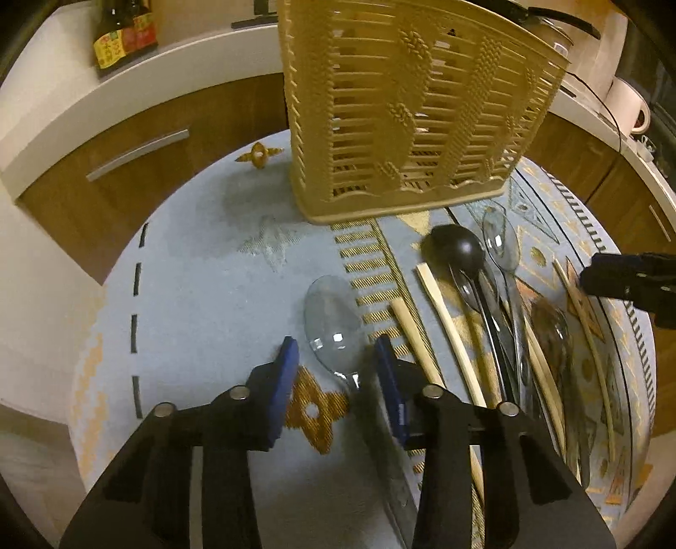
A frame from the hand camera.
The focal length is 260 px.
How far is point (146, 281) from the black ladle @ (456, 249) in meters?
0.205 meters.
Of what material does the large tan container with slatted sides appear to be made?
Plastic
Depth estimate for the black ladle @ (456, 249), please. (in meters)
0.144 meters.
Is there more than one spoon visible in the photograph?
Yes, there are several.
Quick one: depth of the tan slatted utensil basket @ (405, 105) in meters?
0.103 meters.
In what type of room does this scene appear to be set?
A kitchen
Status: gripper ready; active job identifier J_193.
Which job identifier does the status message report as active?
J_193
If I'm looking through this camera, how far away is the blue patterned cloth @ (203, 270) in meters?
0.151 meters.
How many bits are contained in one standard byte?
Eight bits
